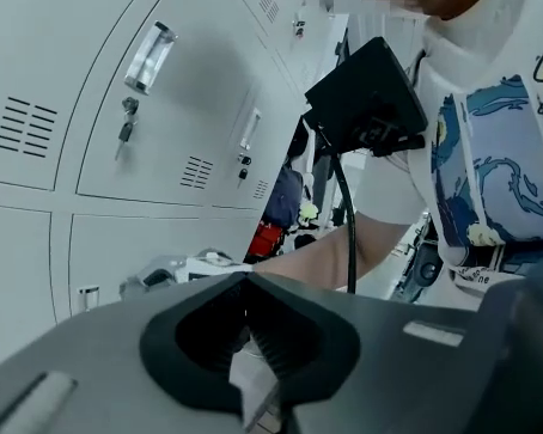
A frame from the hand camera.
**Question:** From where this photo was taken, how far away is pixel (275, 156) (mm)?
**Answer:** about 568 millimeters

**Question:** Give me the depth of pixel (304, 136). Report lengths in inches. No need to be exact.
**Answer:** about 41 inches

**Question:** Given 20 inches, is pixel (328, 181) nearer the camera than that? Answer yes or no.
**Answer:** no

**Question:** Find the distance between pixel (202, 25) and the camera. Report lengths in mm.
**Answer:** about 177 millimeters

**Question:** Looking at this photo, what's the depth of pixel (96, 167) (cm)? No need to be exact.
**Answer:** about 17 centimeters

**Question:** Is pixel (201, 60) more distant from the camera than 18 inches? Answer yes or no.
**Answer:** no

